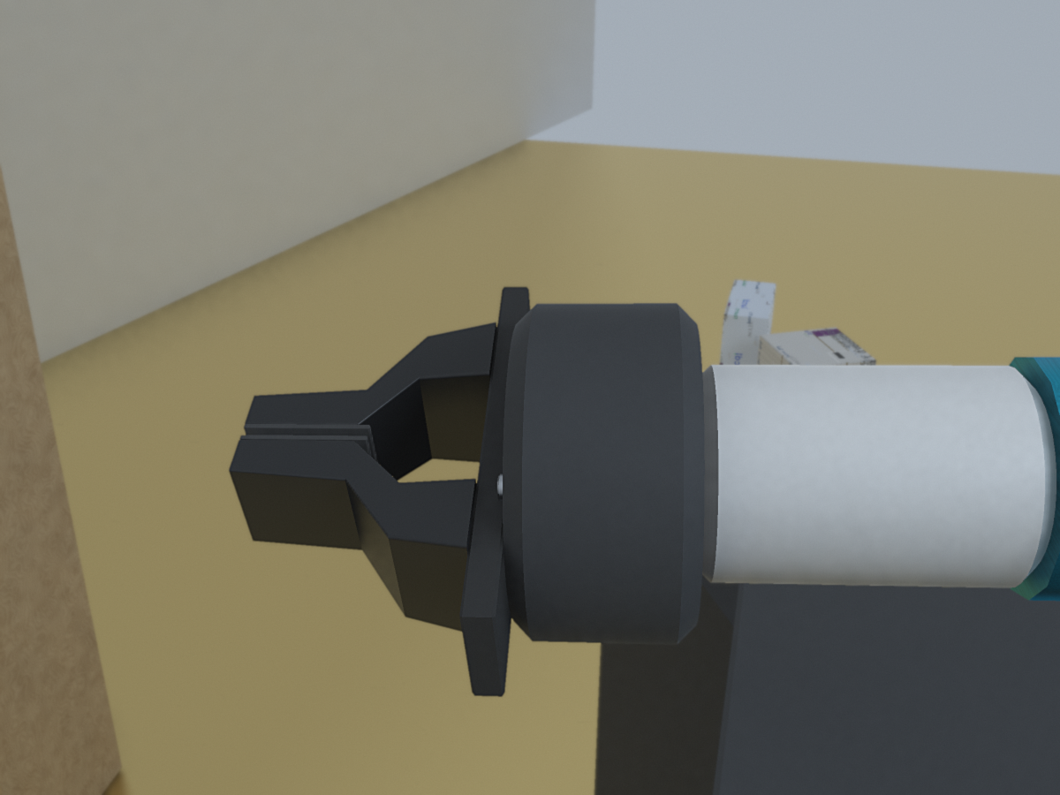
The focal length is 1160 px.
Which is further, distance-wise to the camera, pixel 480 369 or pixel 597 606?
pixel 480 369

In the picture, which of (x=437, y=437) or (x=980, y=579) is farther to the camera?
(x=437, y=437)

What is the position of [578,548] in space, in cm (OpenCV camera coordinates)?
(0.8, 2.6, 19.9)

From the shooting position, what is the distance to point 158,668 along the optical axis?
1.763 metres

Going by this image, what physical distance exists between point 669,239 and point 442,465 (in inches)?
59.47

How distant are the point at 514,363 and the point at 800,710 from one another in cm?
23.6

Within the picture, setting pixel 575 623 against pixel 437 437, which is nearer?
pixel 575 623

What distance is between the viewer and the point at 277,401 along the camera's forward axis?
0.234m

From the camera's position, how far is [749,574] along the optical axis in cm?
21.7

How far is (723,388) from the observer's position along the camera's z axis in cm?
21.5

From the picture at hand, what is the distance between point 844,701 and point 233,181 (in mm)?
3016

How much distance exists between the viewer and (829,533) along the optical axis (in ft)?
0.680

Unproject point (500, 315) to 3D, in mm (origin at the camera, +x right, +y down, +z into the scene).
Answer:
(-6, -17, 248)

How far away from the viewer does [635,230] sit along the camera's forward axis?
3.627 m

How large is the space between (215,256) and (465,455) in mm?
3080

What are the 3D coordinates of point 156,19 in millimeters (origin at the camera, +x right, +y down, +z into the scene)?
(-906, -917, 2817)

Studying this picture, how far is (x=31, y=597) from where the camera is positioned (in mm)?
1334

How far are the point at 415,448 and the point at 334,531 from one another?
0.088ft

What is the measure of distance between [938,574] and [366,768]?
1.480m

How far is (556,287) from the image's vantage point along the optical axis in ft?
10.467

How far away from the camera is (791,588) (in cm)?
45.5
